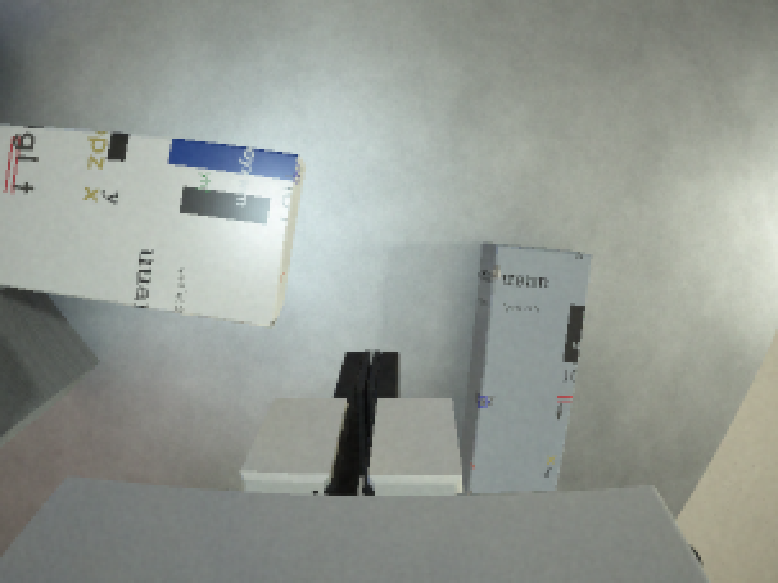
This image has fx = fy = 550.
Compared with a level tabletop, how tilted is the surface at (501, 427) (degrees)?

0 degrees

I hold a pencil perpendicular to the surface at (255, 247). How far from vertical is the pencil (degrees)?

0 degrees

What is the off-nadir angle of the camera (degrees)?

10 degrees

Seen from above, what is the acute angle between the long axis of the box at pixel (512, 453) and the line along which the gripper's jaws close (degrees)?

85 degrees

